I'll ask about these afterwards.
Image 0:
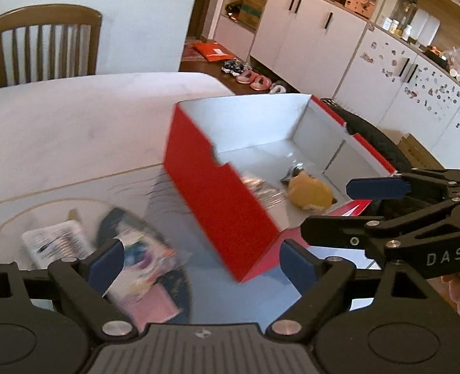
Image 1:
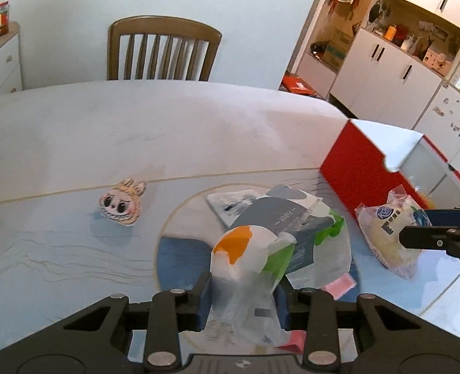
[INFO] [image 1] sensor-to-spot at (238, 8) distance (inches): 40
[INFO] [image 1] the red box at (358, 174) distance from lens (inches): 15
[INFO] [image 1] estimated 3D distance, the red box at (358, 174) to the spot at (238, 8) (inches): 40
